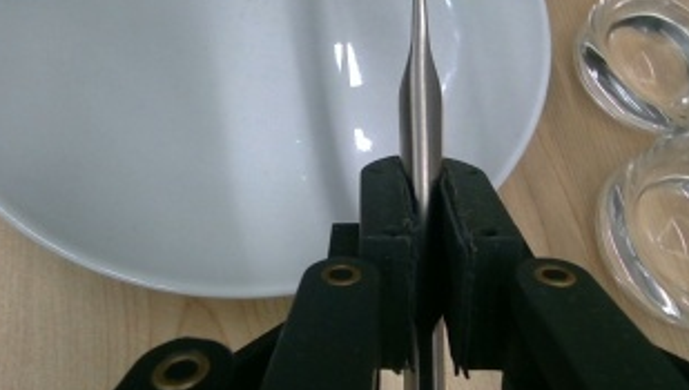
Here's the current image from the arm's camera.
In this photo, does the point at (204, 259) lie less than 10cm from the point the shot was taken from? no
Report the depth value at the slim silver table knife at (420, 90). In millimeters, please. 98mm
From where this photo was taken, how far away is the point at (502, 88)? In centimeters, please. 16.1cm
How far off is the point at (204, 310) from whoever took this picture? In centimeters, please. 14.9cm
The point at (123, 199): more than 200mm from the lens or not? no
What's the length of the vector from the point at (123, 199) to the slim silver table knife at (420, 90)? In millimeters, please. 93mm
